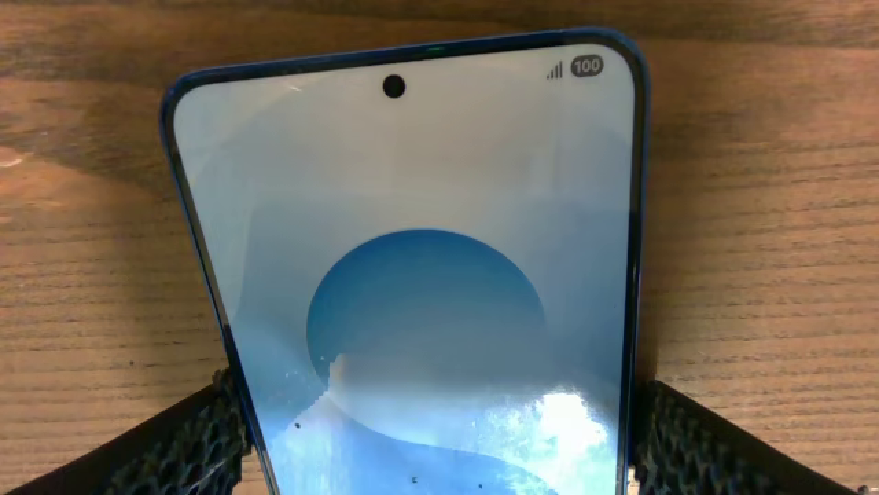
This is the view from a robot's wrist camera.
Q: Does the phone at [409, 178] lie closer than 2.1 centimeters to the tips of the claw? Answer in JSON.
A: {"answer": false}
